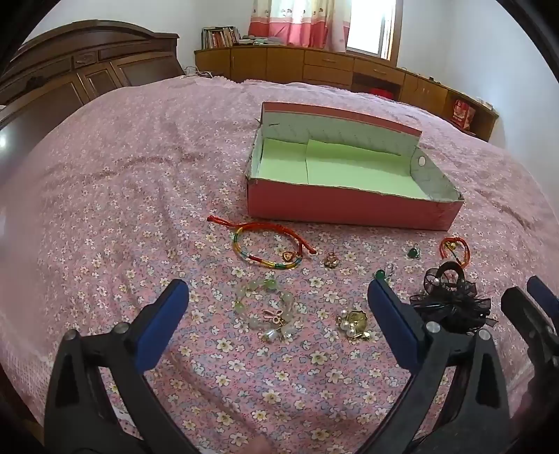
**Question:** Compute the depth of the gold pearl brooch seen at (353, 323) in camera coordinates. Measure in cm. Answer in JSON.
**Answer:** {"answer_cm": 14.9}

**Question:** So how far away from us is the pink flowered cover seen at (122, 210) in this picture, in cm? Answer in JSON.
**Answer:** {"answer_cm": 22.2}

**Question:** Say the depth of the pink open box seen at (349, 210). Measure in cm. Answer in JSON.
**Answer:** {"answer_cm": 20.6}

**Question:** So how far away from us is the small pendant seen at (330, 260) in this picture, in cm? Answer in JSON.
**Answer:** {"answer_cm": 19.5}

**Question:** Range to the spot at pixel (304, 173), in cm? Answer in JSON.
**Answer:** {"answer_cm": 29.4}

